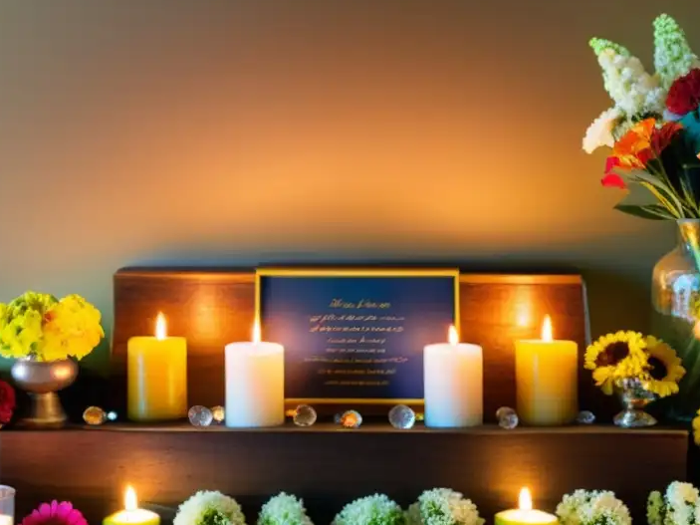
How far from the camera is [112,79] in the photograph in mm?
1766

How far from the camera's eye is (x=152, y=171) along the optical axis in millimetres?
1762

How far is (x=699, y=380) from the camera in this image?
5.15 feet

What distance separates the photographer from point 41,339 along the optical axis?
1547mm

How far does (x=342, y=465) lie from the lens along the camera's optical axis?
1516 mm

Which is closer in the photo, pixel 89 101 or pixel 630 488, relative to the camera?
pixel 630 488

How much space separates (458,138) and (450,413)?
1.64ft

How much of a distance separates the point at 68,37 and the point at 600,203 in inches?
38.6

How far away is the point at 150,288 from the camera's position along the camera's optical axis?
169 centimetres

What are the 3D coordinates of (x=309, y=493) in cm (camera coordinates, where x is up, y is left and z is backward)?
(-36, 6, -152)

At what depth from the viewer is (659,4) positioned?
1.74 metres

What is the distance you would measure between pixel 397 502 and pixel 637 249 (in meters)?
0.63

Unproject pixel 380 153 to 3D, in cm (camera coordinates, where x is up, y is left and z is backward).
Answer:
(19, -5, -175)

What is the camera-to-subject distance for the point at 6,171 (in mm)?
1775

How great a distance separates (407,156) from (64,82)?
62cm

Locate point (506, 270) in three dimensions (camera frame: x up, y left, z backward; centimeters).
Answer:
(-1, -27, -173)

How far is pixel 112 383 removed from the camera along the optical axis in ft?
5.51

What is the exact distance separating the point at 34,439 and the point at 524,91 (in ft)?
3.29

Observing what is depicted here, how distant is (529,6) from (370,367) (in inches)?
26.9
